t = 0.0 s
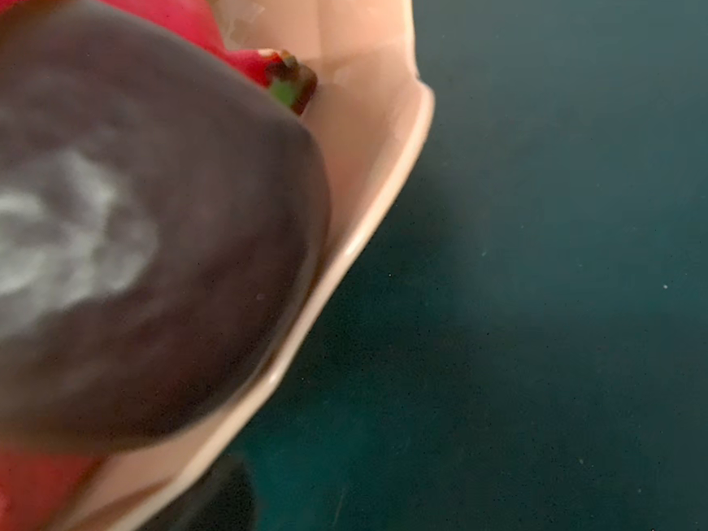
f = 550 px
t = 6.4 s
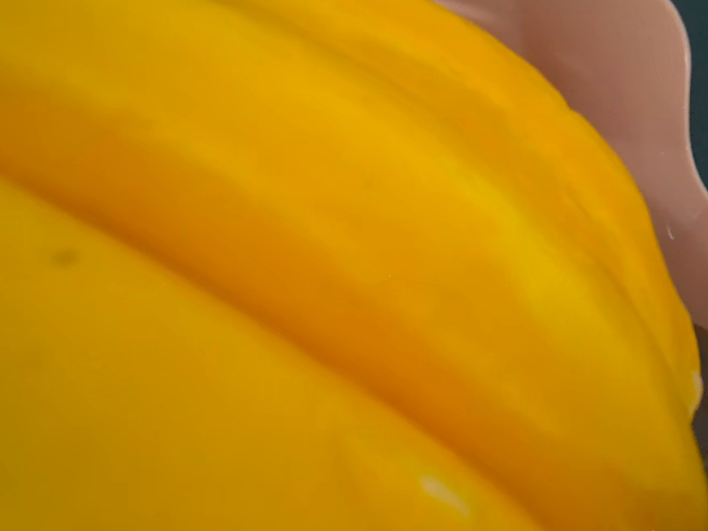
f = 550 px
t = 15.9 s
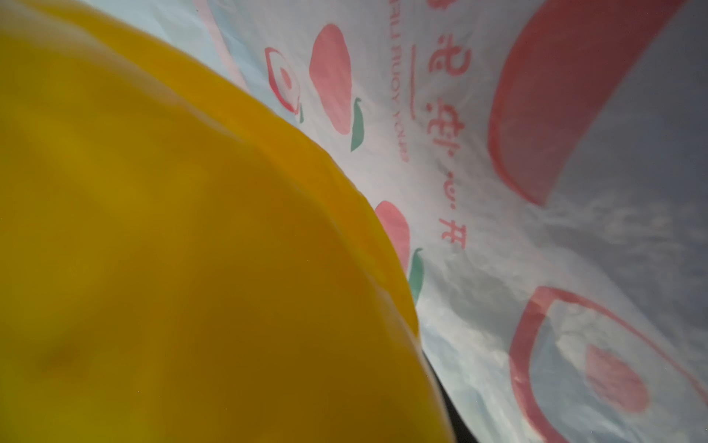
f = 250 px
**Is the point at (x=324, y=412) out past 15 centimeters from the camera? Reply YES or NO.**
NO

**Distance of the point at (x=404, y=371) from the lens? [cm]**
7.8 centimeters

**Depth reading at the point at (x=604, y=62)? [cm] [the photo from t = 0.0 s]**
20.9 centimeters

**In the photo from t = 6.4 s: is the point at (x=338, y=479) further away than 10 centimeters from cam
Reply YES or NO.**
NO

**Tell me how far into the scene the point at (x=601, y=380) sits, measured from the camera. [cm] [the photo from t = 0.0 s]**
15.4 centimeters

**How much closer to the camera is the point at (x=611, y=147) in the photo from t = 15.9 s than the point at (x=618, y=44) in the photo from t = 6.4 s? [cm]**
7.2 centimeters

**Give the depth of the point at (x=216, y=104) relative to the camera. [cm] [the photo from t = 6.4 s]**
5.8 centimeters

